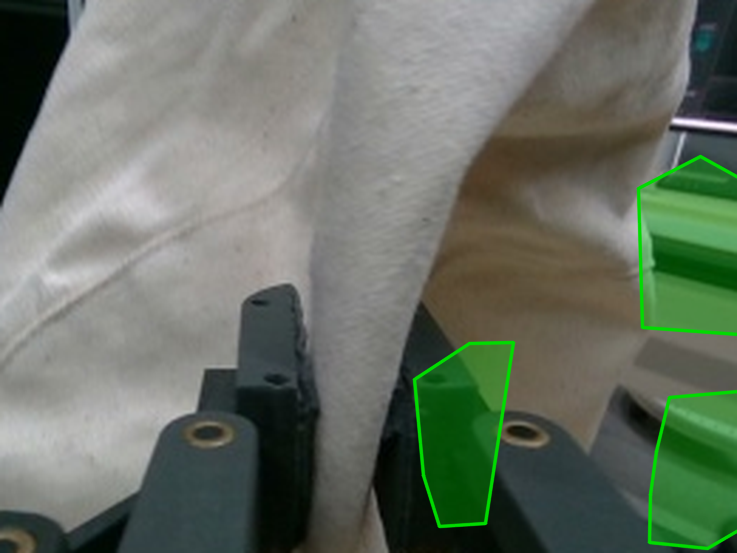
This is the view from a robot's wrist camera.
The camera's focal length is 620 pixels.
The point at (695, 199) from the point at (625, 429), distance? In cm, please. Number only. 71
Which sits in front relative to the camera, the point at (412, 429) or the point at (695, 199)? point at (412, 429)
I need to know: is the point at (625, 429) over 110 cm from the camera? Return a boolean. true
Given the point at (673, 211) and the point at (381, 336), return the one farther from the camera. point at (673, 211)
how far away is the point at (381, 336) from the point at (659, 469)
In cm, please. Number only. 186
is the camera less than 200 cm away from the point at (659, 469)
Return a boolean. true
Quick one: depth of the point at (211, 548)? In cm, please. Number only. 5
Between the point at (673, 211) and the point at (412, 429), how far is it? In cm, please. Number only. 145
